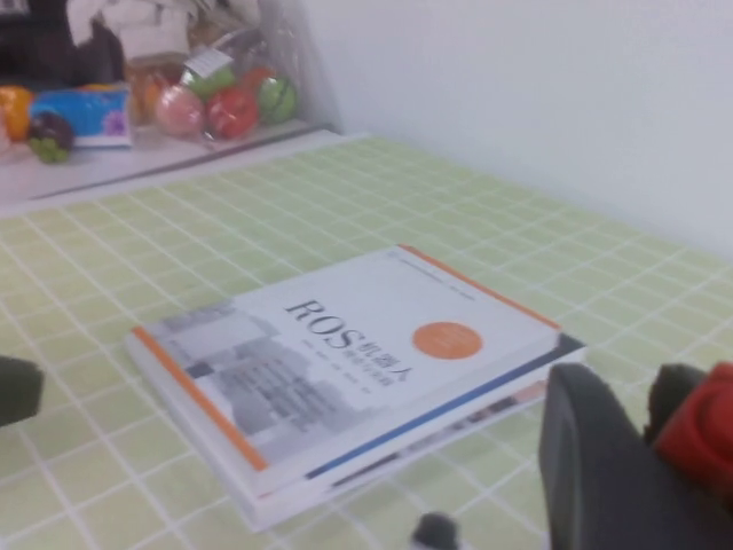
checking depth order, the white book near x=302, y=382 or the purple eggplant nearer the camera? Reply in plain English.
Looks like the white book.
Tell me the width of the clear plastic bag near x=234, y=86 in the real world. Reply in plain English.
About 20.2 centimetres across.
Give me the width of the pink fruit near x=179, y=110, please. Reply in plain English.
That'd be about 7.3 centimetres.
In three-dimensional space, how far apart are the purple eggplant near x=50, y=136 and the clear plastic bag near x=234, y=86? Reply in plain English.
Around 29.6 centimetres, point to point.
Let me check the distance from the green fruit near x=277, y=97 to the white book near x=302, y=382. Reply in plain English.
Estimated: 81.9 centimetres.
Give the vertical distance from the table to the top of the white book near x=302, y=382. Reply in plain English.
It reaches 3.8 centimetres.
